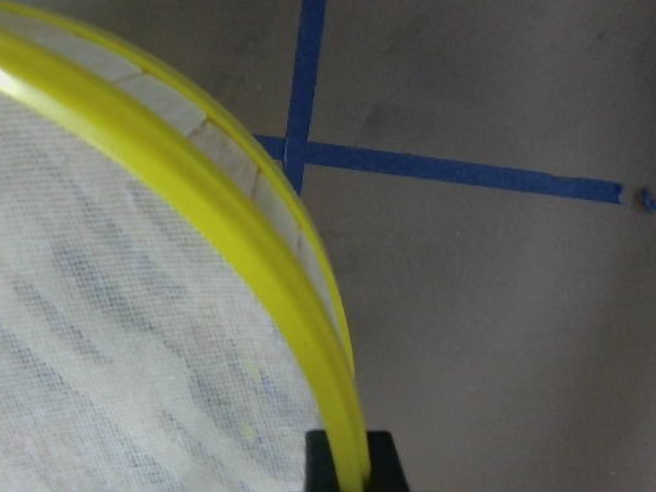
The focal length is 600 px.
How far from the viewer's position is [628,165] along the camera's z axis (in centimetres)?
28.1

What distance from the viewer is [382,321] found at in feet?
0.974

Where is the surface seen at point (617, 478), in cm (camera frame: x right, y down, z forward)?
(16.1, 12.9, 33.9)

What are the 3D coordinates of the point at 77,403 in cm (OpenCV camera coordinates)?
(-7.0, 4.4, 16.6)

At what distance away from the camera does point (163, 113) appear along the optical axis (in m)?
0.106

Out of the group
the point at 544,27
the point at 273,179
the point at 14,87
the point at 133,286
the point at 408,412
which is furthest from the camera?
the point at 408,412

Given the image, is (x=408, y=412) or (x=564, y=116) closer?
(x=564, y=116)

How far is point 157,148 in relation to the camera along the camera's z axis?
0.328 feet

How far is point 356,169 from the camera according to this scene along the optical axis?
0.271 metres

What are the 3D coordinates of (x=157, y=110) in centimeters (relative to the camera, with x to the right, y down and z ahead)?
(-3.0, -2.4, 10.5)

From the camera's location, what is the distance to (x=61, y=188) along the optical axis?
0.474 ft

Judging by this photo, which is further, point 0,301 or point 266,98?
point 266,98

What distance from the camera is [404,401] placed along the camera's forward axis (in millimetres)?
313

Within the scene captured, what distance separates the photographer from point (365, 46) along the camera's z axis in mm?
255

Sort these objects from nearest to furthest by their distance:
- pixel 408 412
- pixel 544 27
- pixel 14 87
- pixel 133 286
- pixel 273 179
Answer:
pixel 14 87 → pixel 273 179 → pixel 133 286 → pixel 544 27 → pixel 408 412

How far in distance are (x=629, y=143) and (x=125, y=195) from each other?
0.231m

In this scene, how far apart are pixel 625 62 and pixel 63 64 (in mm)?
247

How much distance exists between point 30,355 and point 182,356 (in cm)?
4.2

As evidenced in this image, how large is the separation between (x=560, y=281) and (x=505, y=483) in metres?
0.121

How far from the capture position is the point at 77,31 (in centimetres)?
11.8

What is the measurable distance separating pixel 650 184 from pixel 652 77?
49 millimetres

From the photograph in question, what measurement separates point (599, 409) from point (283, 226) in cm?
27.0

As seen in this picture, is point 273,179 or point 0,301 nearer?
point 273,179
